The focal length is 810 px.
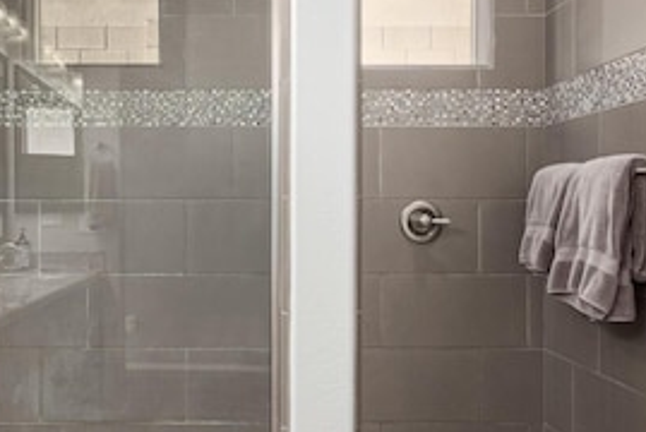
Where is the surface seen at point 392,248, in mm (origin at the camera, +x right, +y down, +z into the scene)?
(266, 128, 3261)

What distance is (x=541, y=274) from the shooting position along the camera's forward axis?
3.16 m

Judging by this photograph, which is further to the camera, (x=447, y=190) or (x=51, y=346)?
(x=447, y=190)

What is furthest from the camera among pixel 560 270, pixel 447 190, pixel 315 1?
pixel 447 190

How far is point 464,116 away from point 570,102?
398mm

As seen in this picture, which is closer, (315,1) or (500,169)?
(315,1)

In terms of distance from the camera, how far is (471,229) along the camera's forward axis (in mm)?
3288

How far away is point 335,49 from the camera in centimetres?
203

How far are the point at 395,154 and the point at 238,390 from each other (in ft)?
4.45

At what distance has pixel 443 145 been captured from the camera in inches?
128

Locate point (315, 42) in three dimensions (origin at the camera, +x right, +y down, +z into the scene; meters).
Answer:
(-0.02, -0.44, 2.03)

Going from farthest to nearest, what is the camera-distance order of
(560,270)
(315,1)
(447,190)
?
1. (447,190)
2. (560,270)
3. (315,1)

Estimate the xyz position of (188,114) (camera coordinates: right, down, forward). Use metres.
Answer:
(-0.38, -0.28, 2.21)

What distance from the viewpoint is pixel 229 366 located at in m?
2.22

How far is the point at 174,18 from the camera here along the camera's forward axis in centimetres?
223

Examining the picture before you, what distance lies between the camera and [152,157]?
2243mm

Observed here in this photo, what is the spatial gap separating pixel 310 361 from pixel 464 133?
152 cm

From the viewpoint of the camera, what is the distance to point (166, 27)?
2233 mm

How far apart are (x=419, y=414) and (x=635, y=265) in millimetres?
1173

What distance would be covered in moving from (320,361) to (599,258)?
3.17 ft

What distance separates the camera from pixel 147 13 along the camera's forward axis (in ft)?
7.34

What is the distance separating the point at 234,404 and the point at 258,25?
103cm
